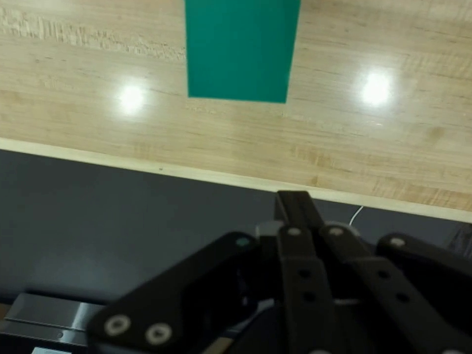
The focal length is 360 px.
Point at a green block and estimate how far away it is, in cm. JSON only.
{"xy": [239, 30], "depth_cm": 14.3}
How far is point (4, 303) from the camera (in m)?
2.395
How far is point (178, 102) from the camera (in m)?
0.398
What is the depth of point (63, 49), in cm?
37.3
